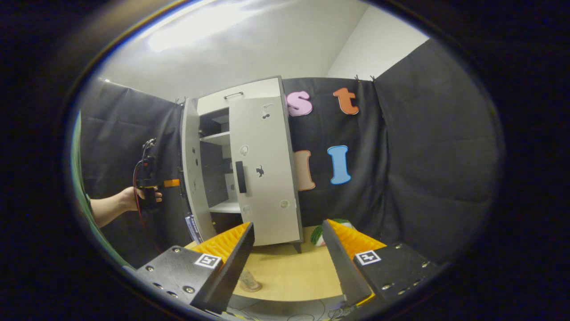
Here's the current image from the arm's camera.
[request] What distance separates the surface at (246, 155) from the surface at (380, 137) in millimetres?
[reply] 1019
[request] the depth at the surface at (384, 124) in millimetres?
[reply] 942
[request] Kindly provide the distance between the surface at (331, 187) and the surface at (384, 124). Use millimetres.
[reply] 755
